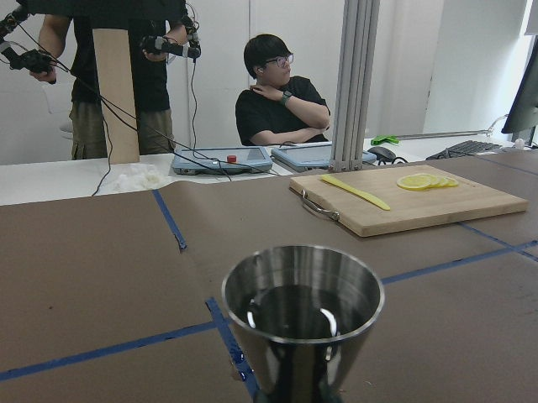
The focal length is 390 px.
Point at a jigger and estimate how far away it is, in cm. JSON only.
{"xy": [292, 291], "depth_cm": 23.1}
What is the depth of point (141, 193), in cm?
68.3
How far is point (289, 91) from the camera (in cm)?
190.2
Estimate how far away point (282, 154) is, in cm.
127.2
